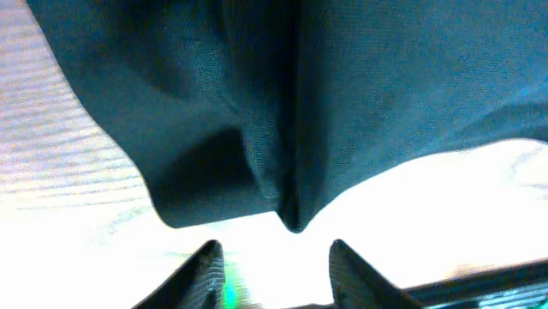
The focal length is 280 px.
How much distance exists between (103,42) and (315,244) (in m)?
0.189

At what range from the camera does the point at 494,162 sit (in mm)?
192

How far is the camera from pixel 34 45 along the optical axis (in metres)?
0.110

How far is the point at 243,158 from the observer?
0.504 ft

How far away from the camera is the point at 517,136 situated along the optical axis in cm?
17.7

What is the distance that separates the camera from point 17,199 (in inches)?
6.07

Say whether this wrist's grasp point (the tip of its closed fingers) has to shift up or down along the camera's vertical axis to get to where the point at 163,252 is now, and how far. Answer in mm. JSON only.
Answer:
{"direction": "down", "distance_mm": 37}

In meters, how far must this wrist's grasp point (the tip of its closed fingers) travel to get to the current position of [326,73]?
0.074

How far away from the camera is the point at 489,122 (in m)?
0.154

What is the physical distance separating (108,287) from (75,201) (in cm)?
9.8

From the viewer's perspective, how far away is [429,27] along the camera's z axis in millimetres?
114

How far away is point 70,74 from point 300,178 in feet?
0.376

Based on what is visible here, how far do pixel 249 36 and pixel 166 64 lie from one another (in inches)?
1.44

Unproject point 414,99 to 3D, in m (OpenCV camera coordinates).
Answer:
(0.065, -0.026, 0.130)

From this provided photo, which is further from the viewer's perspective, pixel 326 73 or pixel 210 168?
pixel 210 168

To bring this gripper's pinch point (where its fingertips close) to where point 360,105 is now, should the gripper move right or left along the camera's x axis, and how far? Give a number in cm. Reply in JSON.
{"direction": "right", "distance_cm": 3.9}

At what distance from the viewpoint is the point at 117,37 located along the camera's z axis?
0.111 metres

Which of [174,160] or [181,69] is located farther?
[174,160]

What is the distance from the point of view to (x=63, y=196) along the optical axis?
15.7 centimetres

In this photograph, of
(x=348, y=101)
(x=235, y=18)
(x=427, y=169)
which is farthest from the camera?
(x=427, y=169)

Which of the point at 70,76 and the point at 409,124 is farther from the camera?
the point at 409,124

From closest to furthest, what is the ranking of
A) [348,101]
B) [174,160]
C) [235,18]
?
1. [235,18]
2. [348,101]
3. [174,160]

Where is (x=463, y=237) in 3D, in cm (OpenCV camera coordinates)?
(16.8, 7.4, 24.8)

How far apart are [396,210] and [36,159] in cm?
22.8

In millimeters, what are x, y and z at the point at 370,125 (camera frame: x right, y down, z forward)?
(45, -14, 134)

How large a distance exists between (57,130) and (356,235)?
206 mm

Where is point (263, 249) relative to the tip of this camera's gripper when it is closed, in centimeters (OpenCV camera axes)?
(-0.9, 3.9, 12.0)
